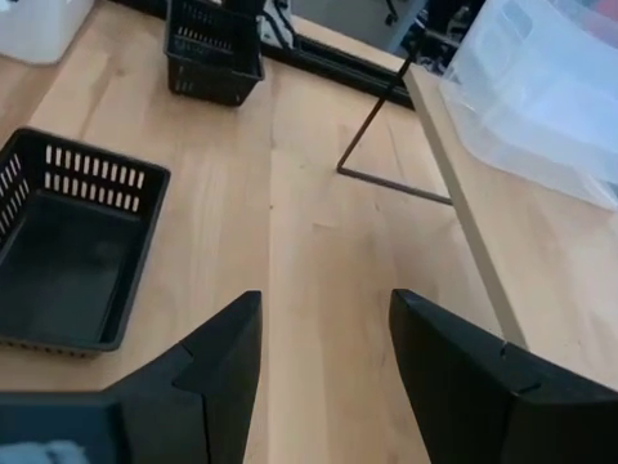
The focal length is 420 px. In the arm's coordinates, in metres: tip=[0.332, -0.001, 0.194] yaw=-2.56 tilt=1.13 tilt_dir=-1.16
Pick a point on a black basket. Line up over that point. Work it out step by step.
Black basket: at (21, 279)
Spot straight below the gripper: below the picture
Offset right in the picture ≈ -0.133 m
Offset up in the picture ≈ 0.109 m
Picture right, in the arm's axes = (cos(yaw), sin(yaw)) = (cos(-2.56), sin(-2.56)) = (-0.836, -0.549)
Picture up, in the arm's axes = (-sin(yaw), cos(yaw)) = (0.549, -0.836)
Move = offset right × picture right + offset up × picture up = -0.133 × (-0.836, -0.549) + 0.109 × (0.549, -0.836) = (0.171, -0.018) m
Target = tip + move = (0.332, -0.001) + (0.171, -0.018) = (0.503, -0.019) m
Distance to move = √(0.171² + (-0.018)²) = 0.172 m
Already lined up (within 0.02 m)? 0.172 ≥ 0.02, so no
